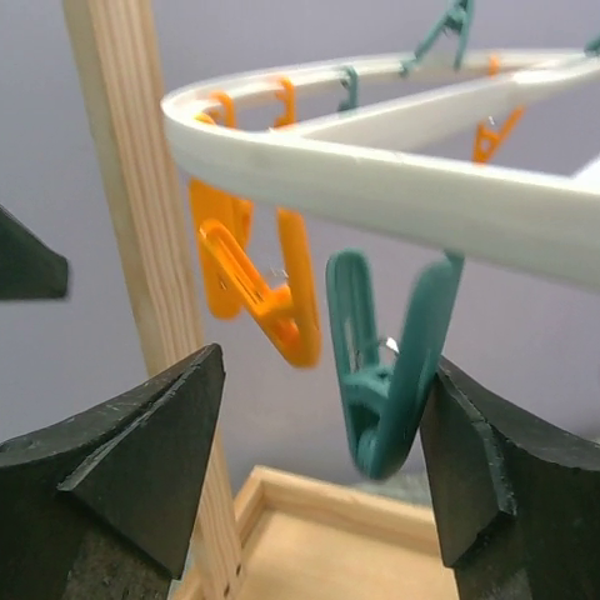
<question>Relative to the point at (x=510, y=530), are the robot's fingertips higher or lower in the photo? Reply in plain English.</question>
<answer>In the photo, the robot's fingertips appear higher than the point at (x=510, y=530).</answer>
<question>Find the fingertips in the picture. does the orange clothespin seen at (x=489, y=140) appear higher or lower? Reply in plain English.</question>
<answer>The orange clothespin seen at (x=489, y=140) is higher in the picture.</answer>
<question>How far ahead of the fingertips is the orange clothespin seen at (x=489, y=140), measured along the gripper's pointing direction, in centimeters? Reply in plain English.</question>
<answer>The orange clothespin seen at (x=489, y=140) is 25.6 cm ahead.</answer>
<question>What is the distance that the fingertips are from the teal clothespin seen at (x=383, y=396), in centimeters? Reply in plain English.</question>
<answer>Approximately 3.7 cm.</answer>
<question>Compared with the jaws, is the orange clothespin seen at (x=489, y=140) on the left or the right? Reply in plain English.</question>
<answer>For the orange clothespin seen at (x=489, y=140), it's right.</answer>
